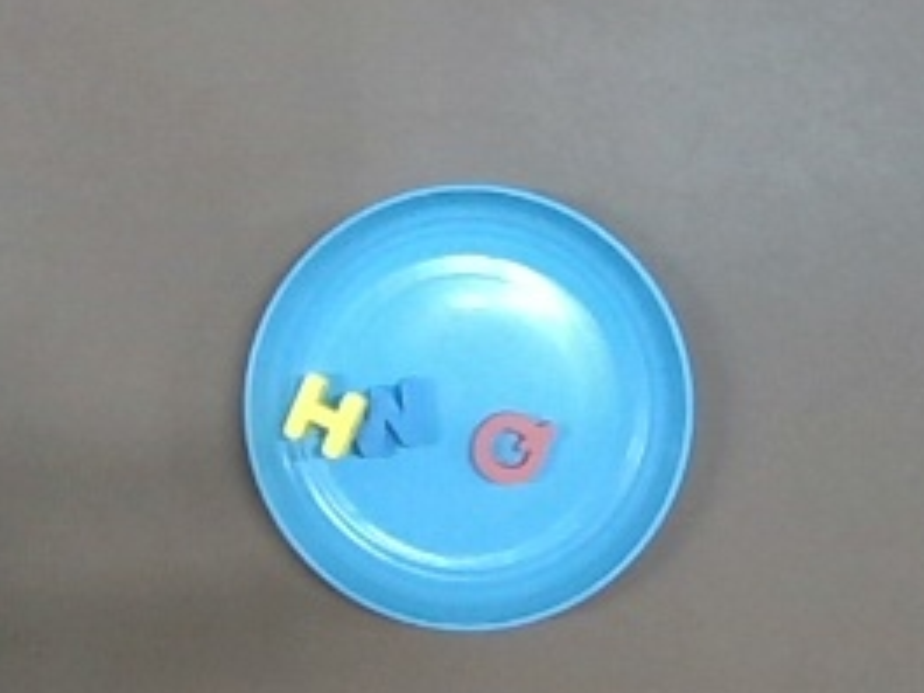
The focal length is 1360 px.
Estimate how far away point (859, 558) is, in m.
0.62
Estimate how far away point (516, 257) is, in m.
0.61
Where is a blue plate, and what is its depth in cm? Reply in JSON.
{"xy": [467, 372], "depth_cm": 61.7}
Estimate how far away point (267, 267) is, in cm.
62.5
